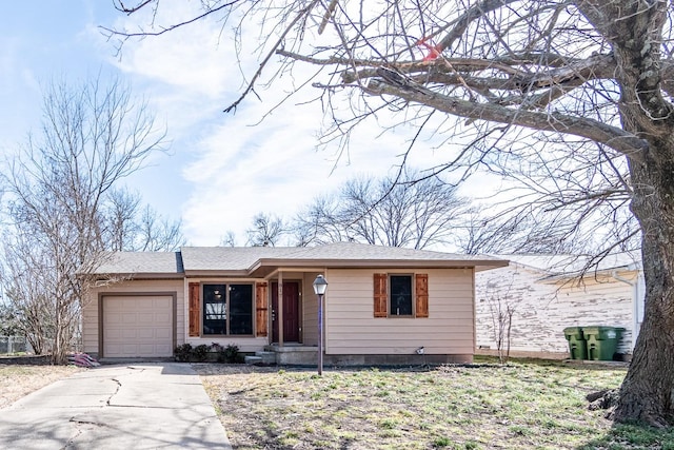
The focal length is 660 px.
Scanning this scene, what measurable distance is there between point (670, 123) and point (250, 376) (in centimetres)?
831

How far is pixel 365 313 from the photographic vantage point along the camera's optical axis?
1581 cm

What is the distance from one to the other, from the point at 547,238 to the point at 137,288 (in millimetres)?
12061

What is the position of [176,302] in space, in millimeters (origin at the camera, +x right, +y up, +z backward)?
(-4292, -2083, -17672)

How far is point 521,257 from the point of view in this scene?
880 inches

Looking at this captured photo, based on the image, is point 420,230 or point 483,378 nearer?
point 483,378

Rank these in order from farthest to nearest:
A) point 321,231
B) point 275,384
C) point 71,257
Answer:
point 321,231
point 71,257
point 275,384

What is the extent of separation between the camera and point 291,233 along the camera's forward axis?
120ft

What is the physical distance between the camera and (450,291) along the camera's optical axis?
53.1 ft

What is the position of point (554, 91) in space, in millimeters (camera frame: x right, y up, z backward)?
(2198, 1352, -6684)

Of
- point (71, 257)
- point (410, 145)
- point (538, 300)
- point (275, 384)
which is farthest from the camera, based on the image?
point (538, 300)

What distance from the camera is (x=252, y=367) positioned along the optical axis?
14711 mm

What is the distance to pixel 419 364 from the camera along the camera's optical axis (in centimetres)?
1552

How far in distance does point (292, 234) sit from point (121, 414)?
2902cm

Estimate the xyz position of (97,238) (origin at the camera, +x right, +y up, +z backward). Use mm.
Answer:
(-5904, -337, -16297)

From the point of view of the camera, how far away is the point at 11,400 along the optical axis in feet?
28.2

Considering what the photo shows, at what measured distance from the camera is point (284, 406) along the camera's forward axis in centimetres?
813

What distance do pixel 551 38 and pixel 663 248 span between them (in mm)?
3042

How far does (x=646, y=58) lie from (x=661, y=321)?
3.06 metres

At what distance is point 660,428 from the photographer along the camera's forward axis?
277 inches

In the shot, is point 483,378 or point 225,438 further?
point 483,378

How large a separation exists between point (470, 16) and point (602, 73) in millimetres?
1679

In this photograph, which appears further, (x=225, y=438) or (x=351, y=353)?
(x=351, y=353)
